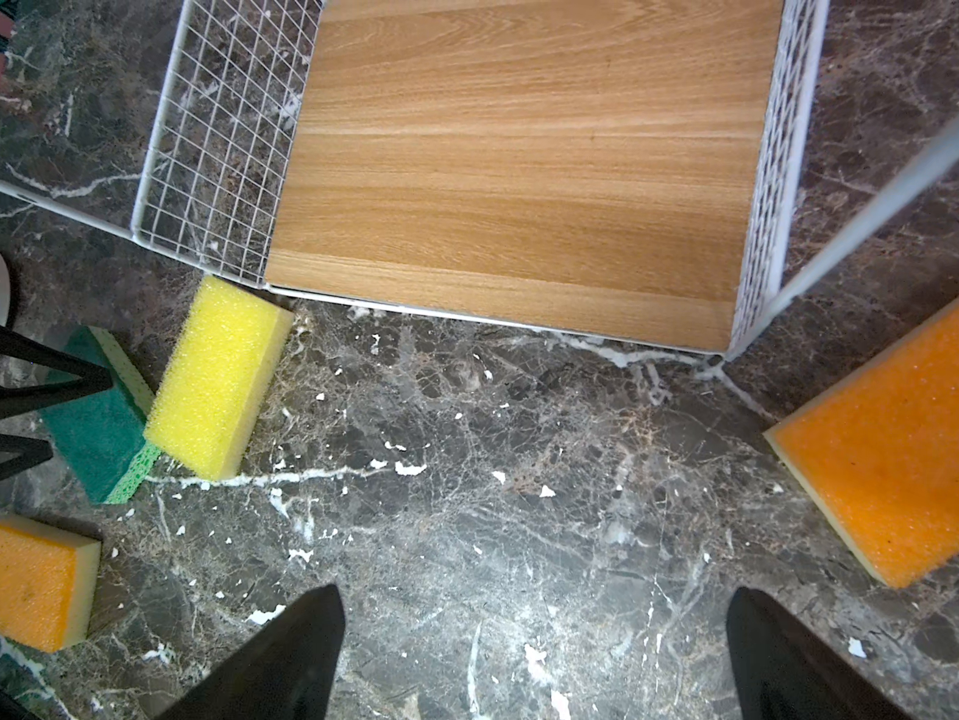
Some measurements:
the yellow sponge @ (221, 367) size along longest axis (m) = 0.115
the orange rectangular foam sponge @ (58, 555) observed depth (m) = 0.299
